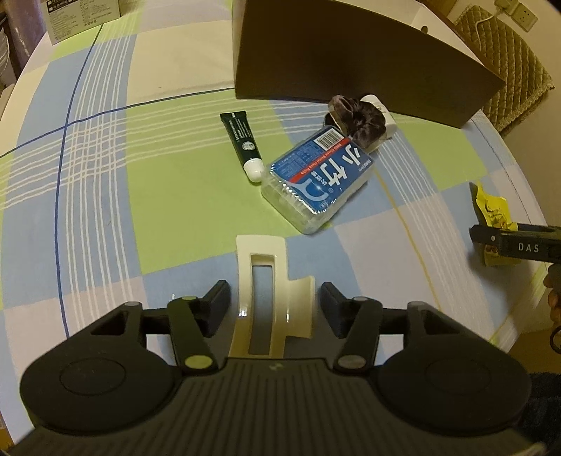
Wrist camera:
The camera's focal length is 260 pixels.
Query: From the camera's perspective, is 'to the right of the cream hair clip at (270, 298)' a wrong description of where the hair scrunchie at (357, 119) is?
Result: No
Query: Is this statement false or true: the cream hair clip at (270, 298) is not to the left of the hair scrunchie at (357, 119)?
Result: False
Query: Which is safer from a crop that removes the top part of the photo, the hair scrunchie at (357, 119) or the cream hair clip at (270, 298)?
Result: The cream hair clip
